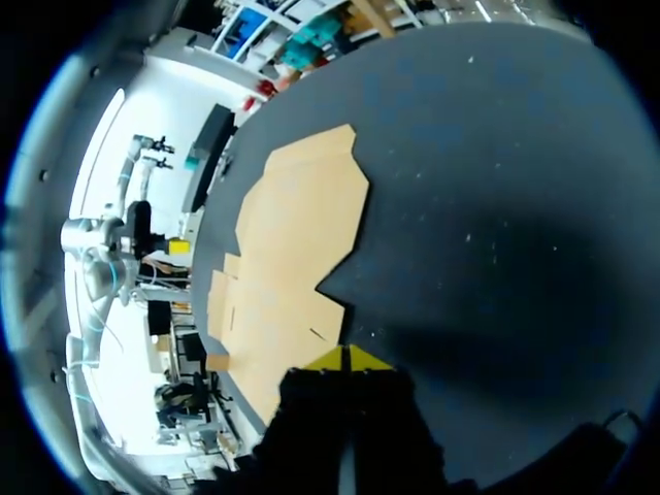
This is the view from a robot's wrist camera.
**Question:** Please tell me the depth of the surface at (x=414, y=317) as seen from the camera. Use metres. A rough figure will do.
**Answer:** around 0.14 metres

**Question:** What's the range from the camera to the surface at (x=289, y=151), in metres? A rough figure will do.
**Answer:** around 0.28 metres

**Question:** Where along the depth axis is the surface at (x=193, y=331), counting from the camera, in metres? A rough figure will do.
**Answer:** around 2.01 metres

**Question:** What distance separates the surface at (x=193, y=331) from the surface at (x=328, y=251), in metres? A rough figure will do.
**Answer:** around 2.67 metres

**Question:** Could you check if the surface at (x=328, y=251) is closer to the camera than 0.43 metres?
**Answer:** yes

**Question:** Any idea how far the surface at (x=289, y=151) is from the surface at (x=316, y=167), in metres? A rough figure will do.
**Answer:** around 0.09 metres

